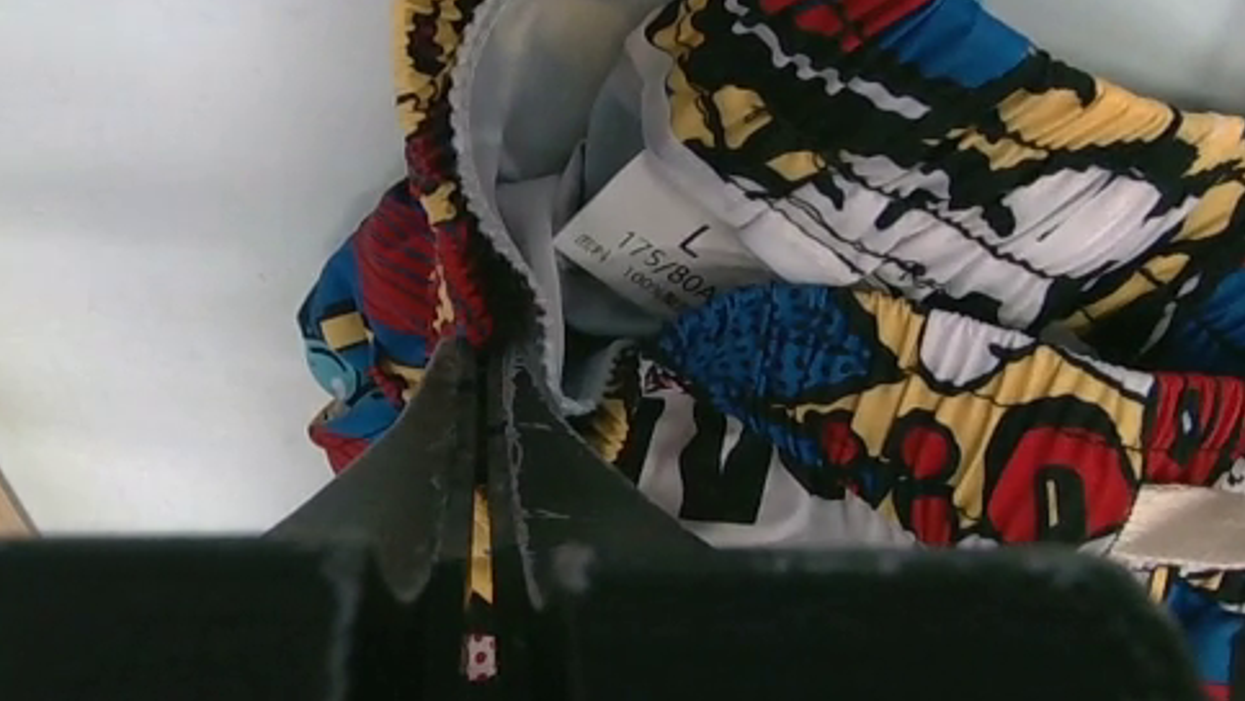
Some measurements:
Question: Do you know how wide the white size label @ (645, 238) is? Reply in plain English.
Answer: The real-world width of the white size label @ (645, 238) is close to 2.2 cm.

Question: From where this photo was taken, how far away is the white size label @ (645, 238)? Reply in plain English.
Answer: The white size label @ (645, 238) is at a depth of 14.1 cm.

